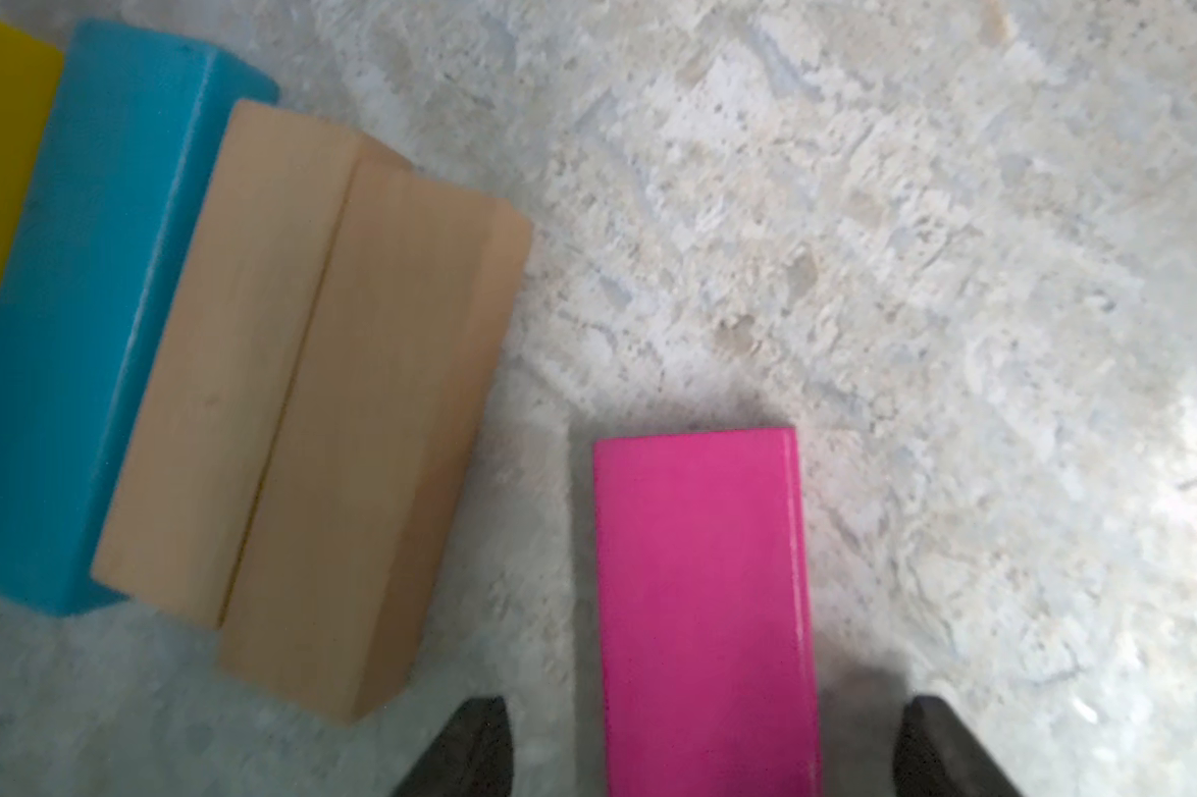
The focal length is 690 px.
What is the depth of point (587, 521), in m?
0.105
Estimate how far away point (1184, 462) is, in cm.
9.5
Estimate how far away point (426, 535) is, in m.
0.102
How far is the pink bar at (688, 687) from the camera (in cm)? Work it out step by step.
Real size ≈ 2.8 cm
Edge pixels: (603, 692), (817, 682)
Size in pixels = √((817 − 603)² + (692 − 682)²) = 214 px
Depth = focal length × real size / size in pixels = 690 × 2.8 / 214 = 9.0 cm
